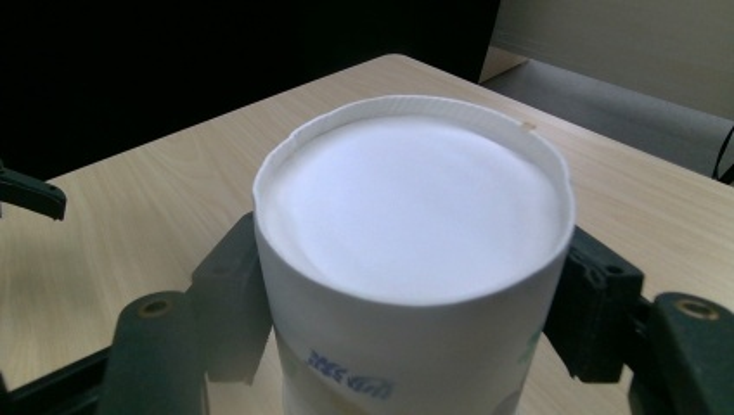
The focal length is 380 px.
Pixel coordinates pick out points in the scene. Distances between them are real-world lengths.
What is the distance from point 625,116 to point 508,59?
2.294ft

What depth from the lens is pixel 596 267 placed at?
0.232 ft

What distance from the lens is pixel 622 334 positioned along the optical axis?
0.070m

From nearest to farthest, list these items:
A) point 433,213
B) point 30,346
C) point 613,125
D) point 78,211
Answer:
point 433,213, point 30,346, point 78,211, point 613,125

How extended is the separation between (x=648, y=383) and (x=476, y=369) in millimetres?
31

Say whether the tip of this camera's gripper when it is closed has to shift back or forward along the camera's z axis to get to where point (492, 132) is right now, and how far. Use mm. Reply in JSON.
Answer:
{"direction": "back", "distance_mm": 31}

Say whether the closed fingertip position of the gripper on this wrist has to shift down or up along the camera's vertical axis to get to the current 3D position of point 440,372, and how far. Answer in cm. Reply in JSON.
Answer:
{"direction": "down", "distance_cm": 2.0}

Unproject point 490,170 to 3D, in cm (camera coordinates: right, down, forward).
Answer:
(2.4, -0.7, 7.4)

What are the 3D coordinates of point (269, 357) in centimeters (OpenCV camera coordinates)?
(-6.1, 9.5, 23.7)

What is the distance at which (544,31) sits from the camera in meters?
1.528

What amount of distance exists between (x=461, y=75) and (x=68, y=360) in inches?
51.37

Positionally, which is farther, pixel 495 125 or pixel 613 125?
pixel 613 125

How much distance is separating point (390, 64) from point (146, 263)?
42.8 cm

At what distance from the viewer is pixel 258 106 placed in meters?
0.487

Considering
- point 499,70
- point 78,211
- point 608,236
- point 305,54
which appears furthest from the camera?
point 499,70

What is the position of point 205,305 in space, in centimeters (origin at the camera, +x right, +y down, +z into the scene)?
(-2.9, 1.8, 6.8)

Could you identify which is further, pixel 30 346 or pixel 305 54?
pixel 305 54

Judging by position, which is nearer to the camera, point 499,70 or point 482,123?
point 482,123

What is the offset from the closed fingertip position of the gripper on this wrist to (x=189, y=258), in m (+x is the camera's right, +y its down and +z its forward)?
(-0.151, 0.035, 0.188)

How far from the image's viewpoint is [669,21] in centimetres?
120.8

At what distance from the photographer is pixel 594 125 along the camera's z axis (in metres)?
1.658

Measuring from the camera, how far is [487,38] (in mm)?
1290

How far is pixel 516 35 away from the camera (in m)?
1.632

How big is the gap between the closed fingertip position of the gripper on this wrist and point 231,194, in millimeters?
282

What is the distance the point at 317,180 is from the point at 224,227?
0.277m

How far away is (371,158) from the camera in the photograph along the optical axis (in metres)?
0.078

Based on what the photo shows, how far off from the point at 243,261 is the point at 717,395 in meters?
0.073
